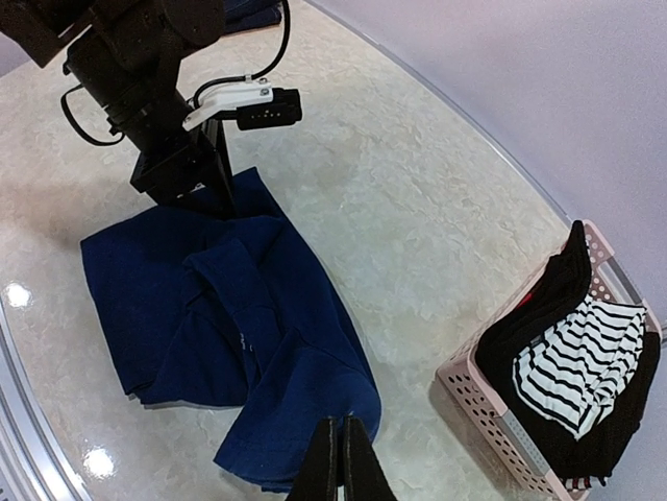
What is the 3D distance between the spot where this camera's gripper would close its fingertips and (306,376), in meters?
0.19

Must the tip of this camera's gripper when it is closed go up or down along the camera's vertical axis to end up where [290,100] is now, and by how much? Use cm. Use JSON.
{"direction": "up", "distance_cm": 17.3}

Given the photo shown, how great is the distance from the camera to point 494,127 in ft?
1.80

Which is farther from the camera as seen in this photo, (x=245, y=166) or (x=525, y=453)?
(x=245, y=166)

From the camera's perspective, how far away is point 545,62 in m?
0.41

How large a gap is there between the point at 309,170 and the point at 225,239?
0.15 metres

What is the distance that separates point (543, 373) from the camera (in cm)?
30.4

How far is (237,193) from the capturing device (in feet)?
1.27

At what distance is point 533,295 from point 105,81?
0.41m

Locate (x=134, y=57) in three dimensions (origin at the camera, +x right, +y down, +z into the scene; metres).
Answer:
(-0.128, -0.122, 0.180)

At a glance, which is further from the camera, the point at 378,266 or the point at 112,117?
the point at 378,266

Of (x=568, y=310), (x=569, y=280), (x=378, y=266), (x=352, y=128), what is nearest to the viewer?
(x=568, y=310)

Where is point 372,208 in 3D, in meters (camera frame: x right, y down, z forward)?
(0.045, -0.049, 0.424)

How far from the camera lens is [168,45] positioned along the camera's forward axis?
17.3 cm

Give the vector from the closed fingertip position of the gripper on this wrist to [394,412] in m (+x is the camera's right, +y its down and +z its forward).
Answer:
(0.057, 0.107, 0.227)

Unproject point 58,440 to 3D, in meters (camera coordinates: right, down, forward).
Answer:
(-0.267, 0.185, 0.236)

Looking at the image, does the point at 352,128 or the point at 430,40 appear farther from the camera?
the point at 430,40

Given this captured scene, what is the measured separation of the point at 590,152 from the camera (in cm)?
43.1

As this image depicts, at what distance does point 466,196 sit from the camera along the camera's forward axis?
465mm

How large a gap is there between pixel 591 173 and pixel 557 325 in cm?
31.0

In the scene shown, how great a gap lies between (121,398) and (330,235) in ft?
0.92

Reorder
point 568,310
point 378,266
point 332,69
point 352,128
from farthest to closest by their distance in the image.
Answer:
point 332,69 → point 352,128 → point 378,266 → point 568,310

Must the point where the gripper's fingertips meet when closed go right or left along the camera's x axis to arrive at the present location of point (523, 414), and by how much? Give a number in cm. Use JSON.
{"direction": "right", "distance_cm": 17.2}

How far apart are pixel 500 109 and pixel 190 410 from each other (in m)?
0.61

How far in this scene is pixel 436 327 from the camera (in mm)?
370

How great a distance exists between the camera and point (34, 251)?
0.31 metres

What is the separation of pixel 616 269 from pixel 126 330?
580 mm
